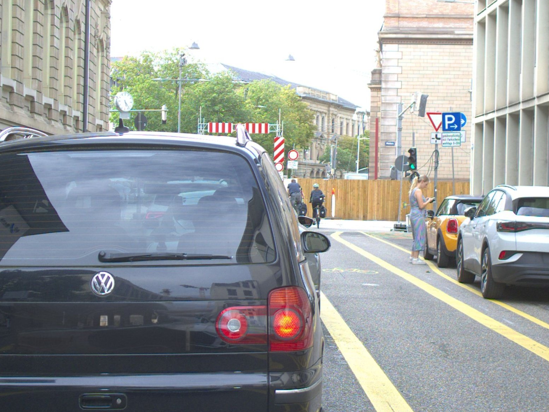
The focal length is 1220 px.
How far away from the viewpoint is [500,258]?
55.0 ft

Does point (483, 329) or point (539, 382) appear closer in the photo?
point (539, 382)

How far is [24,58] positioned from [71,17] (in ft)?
25.4

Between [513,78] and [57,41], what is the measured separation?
1518cm

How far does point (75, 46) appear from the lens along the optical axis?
42.8 meters

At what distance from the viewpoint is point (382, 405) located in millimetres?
8451

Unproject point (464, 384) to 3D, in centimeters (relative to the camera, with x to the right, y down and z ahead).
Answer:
(148, 138, 951)

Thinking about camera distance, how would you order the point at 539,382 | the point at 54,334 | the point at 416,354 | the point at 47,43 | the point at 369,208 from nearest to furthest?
the point at 54,334, the point at 539,382, the point at 416,354, the point at 47,43, the point at 369,208

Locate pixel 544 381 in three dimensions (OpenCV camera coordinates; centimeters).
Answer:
(219, 142, 992)

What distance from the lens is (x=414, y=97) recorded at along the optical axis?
64.4 meters

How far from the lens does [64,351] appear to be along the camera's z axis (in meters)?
4.70

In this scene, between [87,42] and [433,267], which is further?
[87,42]

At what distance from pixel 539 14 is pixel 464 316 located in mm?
24029

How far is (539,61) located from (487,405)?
96.9 ft

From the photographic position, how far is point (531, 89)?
38893 mm

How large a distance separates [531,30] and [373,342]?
28.8m

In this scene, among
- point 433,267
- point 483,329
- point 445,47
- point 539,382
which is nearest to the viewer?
point 539,382

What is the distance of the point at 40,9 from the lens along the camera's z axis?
119ft

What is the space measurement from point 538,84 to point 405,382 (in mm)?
28788

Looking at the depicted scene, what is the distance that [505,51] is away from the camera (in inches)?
1687

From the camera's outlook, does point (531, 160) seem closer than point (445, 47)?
Yes

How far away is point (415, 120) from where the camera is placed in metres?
64.5

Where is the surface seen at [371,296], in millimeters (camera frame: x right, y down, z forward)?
(1340, 1237, 16854)
